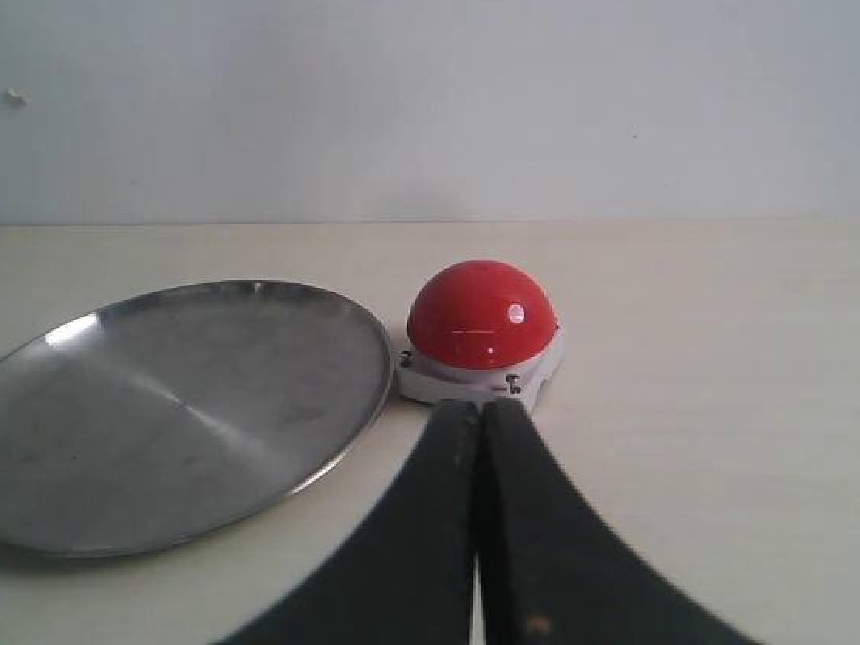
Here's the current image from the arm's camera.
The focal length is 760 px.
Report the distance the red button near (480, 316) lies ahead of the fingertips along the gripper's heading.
30.6 centimeters

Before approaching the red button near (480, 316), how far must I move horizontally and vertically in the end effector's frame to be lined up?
right: 0.7 centimeters, then down: 12.5 centimeters

